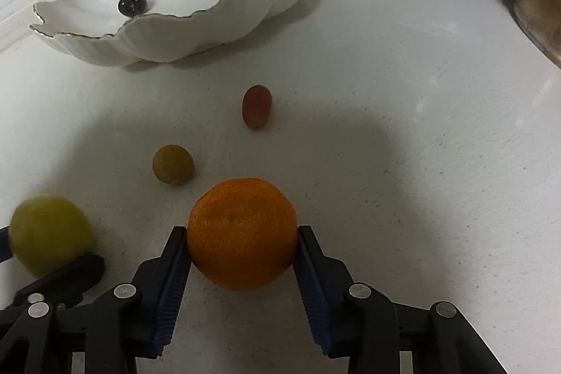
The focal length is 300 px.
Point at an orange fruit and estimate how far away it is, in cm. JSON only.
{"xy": [241, 236], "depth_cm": 10.0}
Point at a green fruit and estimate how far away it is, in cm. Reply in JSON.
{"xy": [50, 232], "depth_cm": 12.3}
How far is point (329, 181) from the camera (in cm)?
15.8
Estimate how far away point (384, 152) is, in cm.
16.1
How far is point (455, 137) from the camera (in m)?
0.16
